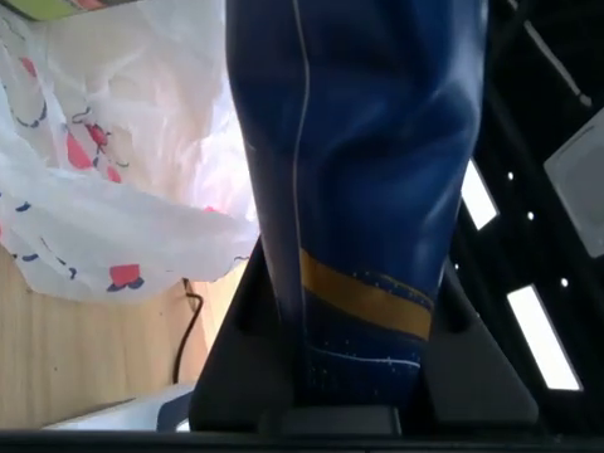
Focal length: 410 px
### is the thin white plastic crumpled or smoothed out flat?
crumpled

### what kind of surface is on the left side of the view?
a light wooden surface

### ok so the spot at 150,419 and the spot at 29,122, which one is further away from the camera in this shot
the spot at 29,122

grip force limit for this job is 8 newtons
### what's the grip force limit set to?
the grip force limit is 8 newtons.

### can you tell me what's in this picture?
a shiny dark blue item with a gold-brown band is right up close in front of the camera, with crumpled white plastic with red and blue marks on a wooden surface to the left and a black structure with bright gaps to the right.

